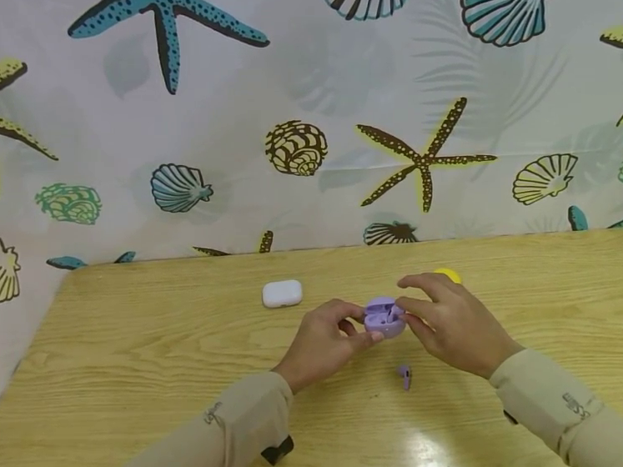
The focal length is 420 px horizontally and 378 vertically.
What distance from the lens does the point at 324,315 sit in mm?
472

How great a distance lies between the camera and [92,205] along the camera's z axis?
64.0 centimetres

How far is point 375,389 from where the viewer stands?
541 mm

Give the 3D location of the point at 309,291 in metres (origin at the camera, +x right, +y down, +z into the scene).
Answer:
(-0.002, 0.098, 0.652)

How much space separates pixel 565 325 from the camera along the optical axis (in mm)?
571

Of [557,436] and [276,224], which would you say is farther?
[276,224]

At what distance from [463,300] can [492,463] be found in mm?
218

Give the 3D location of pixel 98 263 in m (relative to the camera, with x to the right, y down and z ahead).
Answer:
(-0.355, 0.054, 0.731)

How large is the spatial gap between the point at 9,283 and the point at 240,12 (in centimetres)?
50.6

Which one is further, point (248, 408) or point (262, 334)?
point (262, 334)

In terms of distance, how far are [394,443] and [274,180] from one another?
0.39 meters

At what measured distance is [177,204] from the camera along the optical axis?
2.001ft

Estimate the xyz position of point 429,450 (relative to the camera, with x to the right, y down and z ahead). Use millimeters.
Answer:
(133, 269, 480)

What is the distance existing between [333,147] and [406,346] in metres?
0.31

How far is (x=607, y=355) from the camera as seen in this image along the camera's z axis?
536mm

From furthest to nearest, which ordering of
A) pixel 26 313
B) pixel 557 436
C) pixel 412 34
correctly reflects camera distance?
1. pixel 26 313
2. pixel 412 34
3. pixel 557 436

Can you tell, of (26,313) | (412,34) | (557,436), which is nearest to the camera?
(557,436)

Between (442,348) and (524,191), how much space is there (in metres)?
0.34

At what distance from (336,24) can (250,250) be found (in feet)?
1.39

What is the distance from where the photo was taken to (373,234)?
68.8 cm

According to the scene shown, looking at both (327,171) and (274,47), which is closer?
(274,47)

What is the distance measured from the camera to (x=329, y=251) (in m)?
0.71

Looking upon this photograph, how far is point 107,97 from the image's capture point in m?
0.49
